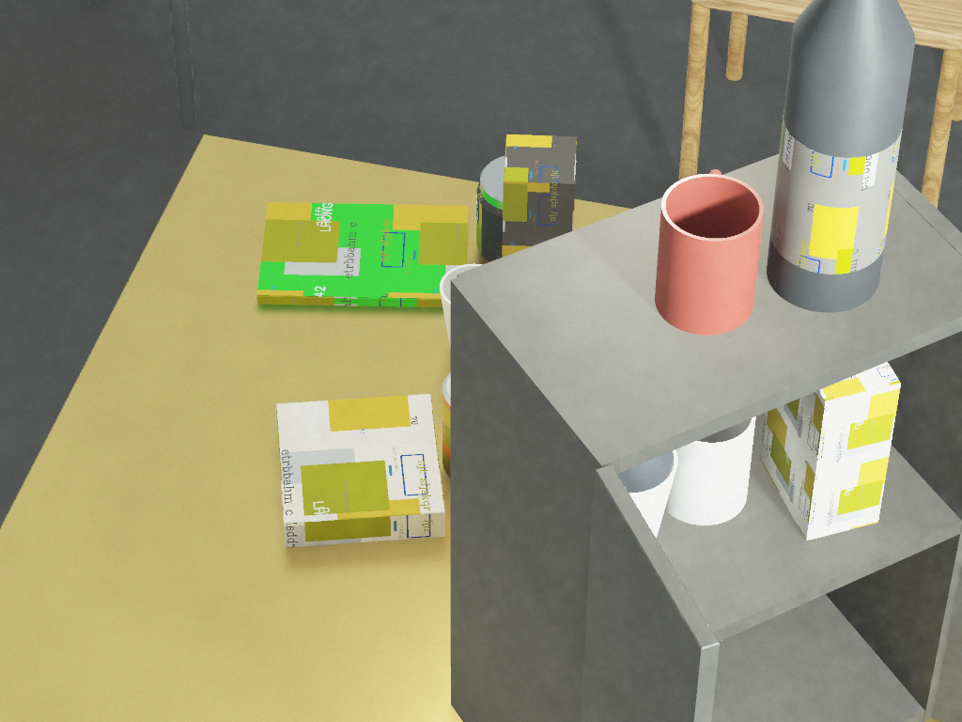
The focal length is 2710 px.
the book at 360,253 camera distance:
289cm
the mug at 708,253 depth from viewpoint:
200cm
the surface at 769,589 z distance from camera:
221cm
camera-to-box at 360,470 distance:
263cm
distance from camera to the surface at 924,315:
208cm
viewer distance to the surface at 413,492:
261cm
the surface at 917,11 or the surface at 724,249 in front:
the surface at 724,249
